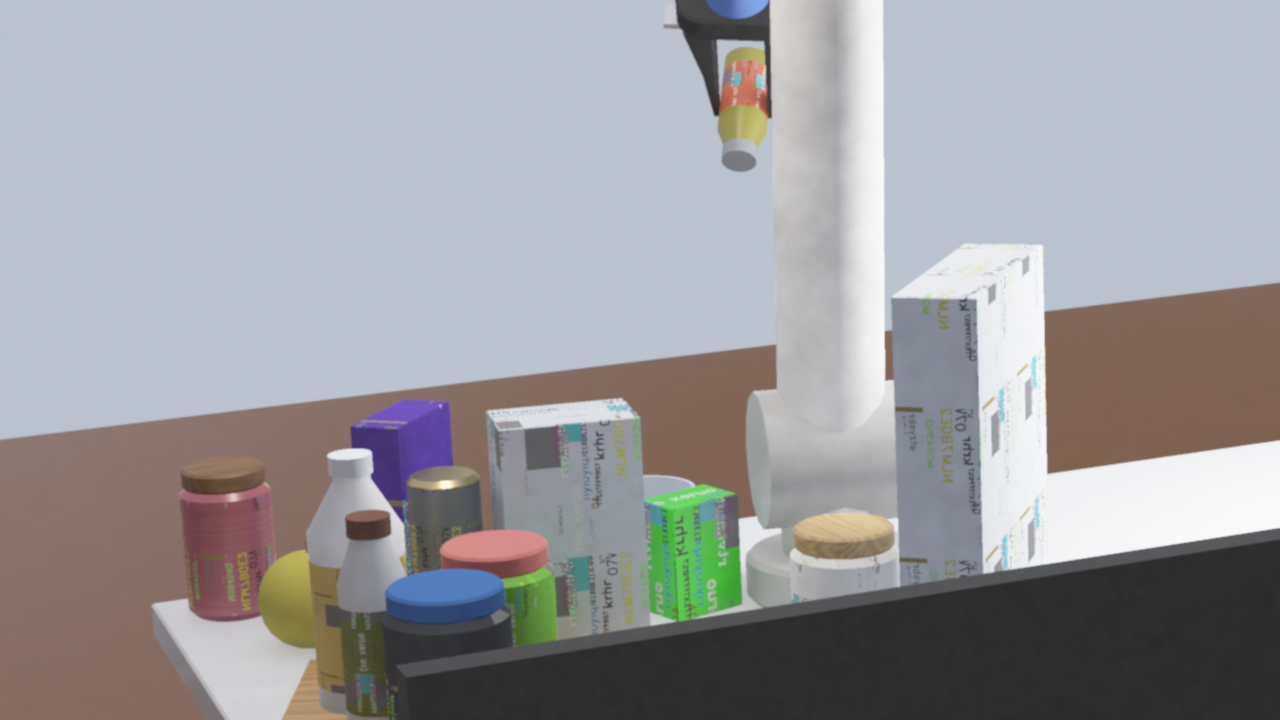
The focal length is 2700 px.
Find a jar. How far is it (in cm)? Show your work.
Location: (226, 536)
Opposite edges: (221, 457), (234, 621)
Apparent span = √((234 - 221)² + (621 - 457)²) = 165 px
Actual span ≈ 12.7 cm
Depth = focal length · actual span / apparent span = 2700 · 12.7 / 165 = 207.8 cm
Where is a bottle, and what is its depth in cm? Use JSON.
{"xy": [366, 611], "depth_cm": 177.4}
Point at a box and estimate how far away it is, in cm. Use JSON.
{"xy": [971, 415], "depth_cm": 168.7}
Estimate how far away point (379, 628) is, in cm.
177.7
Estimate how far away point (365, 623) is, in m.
1.776
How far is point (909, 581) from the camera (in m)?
1.725
